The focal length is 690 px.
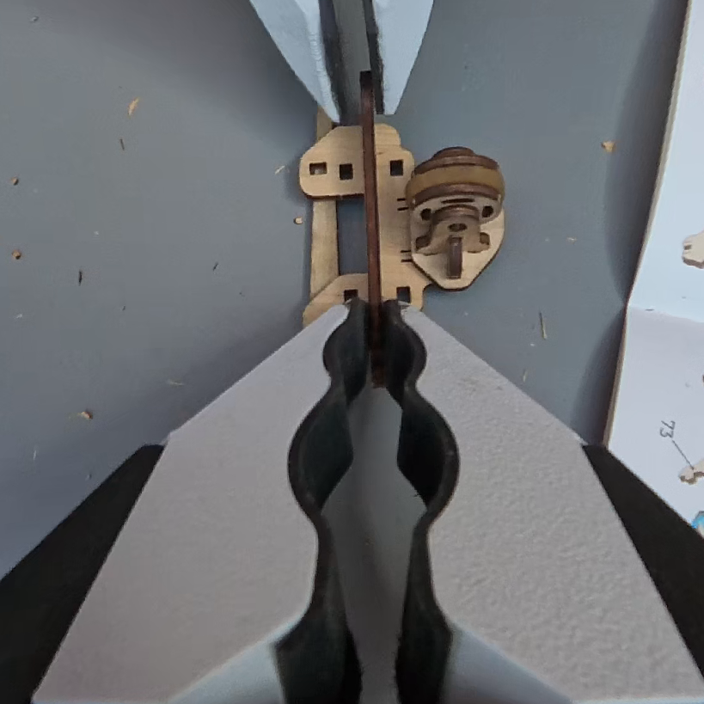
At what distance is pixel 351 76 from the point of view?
18.3 cm

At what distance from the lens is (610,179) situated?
169mm

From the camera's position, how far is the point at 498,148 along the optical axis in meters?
0.175

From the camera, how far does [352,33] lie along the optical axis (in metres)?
0.186

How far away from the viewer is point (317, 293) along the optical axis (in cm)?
16.7
